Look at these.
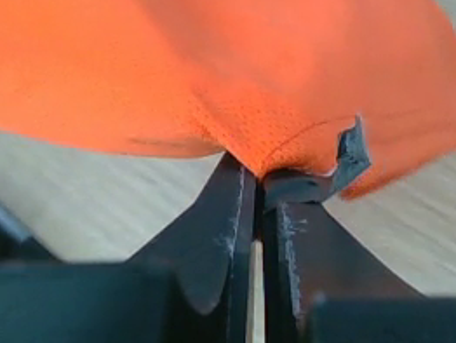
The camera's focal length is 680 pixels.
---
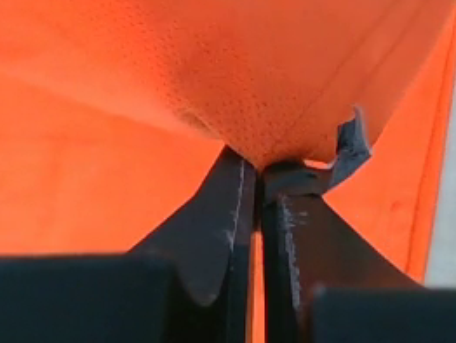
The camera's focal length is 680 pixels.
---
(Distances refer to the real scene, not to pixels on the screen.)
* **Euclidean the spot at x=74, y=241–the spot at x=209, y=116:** 7 inches
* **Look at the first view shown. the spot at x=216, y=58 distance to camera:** 6 inches
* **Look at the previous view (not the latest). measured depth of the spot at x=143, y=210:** 27 inches
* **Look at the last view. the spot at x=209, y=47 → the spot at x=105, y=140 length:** 5 inches
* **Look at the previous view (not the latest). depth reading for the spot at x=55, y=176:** 29 inches
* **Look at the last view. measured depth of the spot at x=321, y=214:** 4 inches
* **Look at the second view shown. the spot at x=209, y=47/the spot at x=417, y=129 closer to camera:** the spot at x=209, y=47
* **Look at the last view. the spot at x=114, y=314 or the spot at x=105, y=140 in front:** the spot at x=114, y=314
